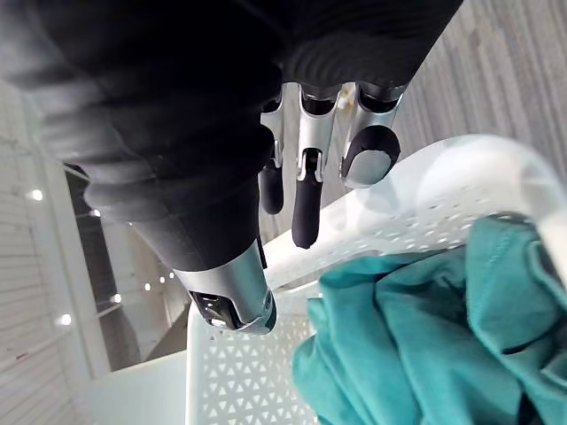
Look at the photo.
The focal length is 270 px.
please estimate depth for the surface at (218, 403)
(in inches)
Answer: 8.6 in
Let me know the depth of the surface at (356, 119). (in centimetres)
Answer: 11.2 cm
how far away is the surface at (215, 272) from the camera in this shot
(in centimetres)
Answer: 6.7 cm
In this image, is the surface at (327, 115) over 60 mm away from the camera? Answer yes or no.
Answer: yes
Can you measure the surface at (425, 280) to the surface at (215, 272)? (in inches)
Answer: 6.3 in
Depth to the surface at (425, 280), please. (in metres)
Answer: 0.177 m
